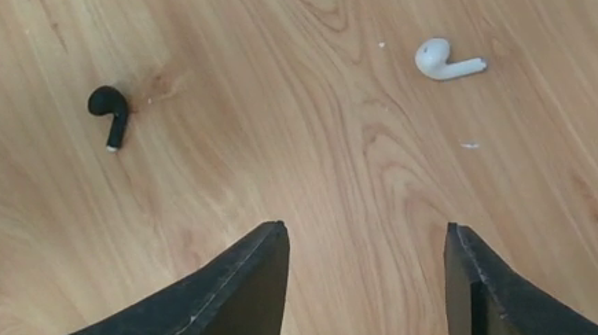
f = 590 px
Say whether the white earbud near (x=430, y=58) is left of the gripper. no
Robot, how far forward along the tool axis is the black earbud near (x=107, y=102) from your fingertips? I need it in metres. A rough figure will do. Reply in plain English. To be level with the black earbud near (x=107, y=102), the gripper must still advance 0.13 m.
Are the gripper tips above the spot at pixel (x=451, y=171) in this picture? No.
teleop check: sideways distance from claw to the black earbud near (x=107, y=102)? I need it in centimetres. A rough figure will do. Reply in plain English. The TCP must translate sideways to align with the black earbud near (x=107, y=102), by 13 cm to the left.
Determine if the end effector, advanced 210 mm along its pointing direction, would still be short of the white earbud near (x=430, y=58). no
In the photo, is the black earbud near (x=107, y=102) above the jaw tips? Yes.
